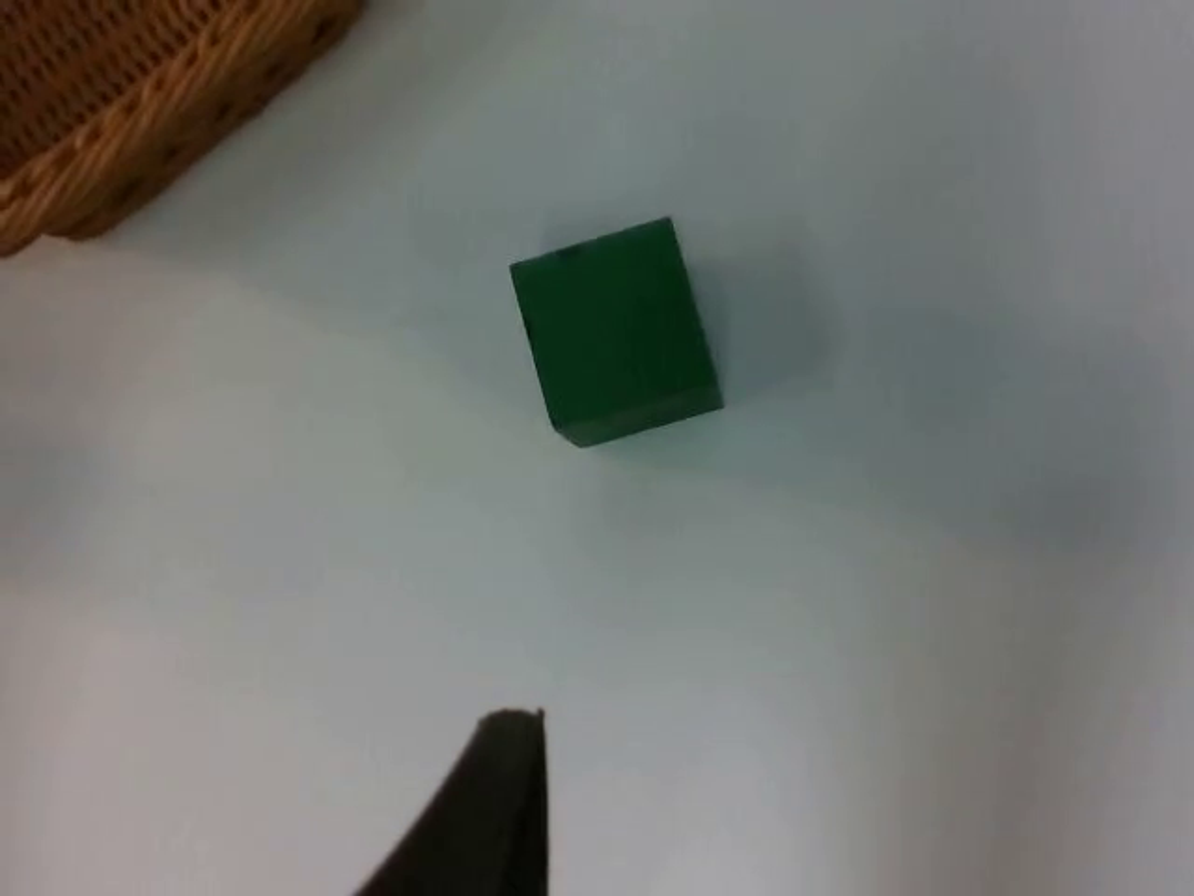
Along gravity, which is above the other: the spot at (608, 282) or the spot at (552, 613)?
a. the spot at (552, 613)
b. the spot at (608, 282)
b
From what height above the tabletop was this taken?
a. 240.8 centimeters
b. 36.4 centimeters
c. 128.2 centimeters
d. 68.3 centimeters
b
